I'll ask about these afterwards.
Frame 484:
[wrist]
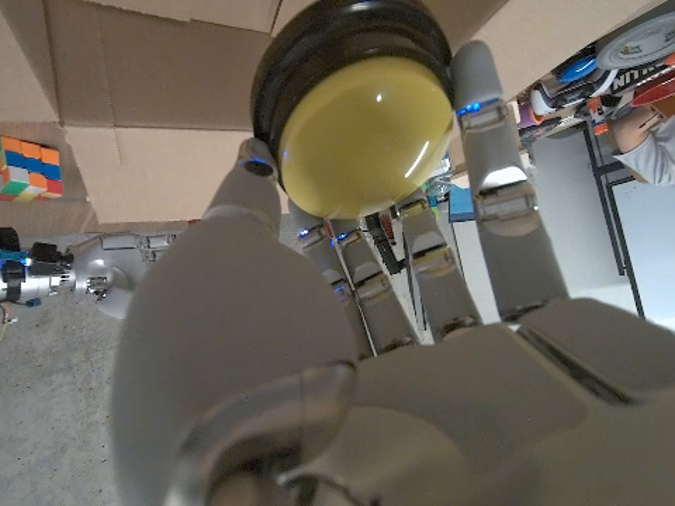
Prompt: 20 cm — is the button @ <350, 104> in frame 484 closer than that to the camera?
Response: Yes.

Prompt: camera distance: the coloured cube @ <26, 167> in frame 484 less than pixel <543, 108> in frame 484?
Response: Yes.

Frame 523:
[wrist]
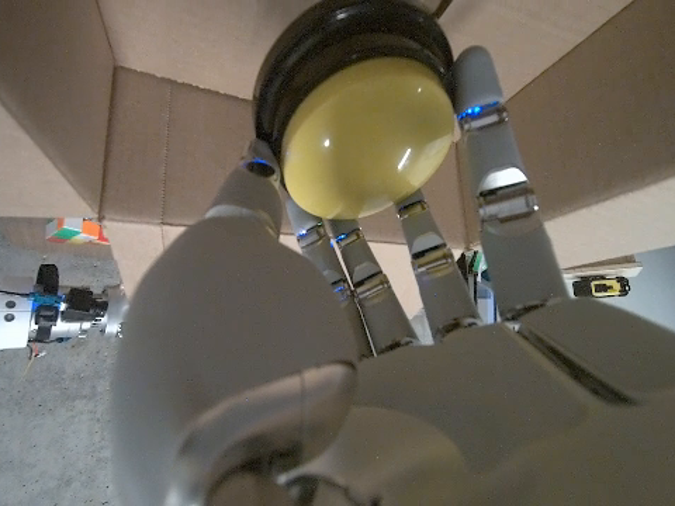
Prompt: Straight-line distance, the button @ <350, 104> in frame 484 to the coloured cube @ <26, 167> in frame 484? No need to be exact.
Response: Roughly 49 cm.

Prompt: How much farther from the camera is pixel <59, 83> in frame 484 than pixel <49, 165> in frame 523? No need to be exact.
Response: 10 cm.

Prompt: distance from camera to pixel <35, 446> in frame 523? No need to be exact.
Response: Roughly 58 cm.

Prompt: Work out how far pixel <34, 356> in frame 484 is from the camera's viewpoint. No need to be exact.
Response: Roughly 64 cm.

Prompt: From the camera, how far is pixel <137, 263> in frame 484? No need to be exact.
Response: Roughly 44 cm.

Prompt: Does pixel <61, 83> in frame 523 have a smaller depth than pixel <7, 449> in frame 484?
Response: Yes.

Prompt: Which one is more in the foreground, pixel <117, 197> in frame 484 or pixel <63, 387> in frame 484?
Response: Pixel <117, 197> in frame 484.

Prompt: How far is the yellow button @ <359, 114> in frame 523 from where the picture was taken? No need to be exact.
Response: Roughly 11 cm.

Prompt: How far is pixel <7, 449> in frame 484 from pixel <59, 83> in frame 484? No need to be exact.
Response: Roughly 77 cm.

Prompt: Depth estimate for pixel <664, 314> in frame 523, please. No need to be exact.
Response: Roughly 159 cm.

